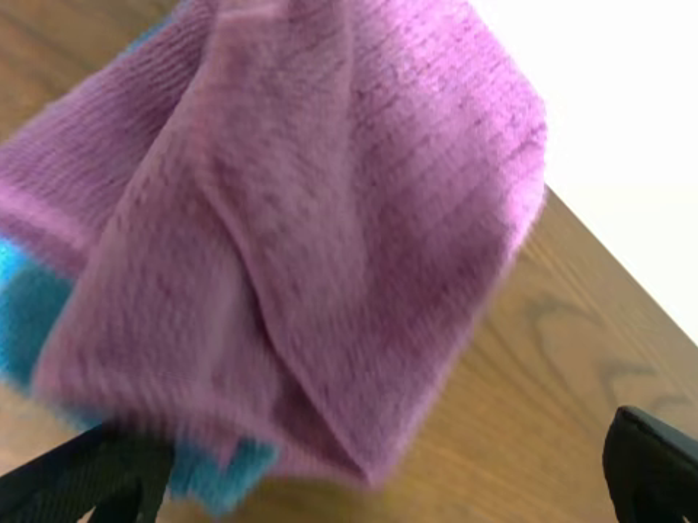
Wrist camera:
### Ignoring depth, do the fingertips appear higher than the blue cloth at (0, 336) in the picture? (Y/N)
N

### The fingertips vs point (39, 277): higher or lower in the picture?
lower

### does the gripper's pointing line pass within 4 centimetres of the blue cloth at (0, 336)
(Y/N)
N

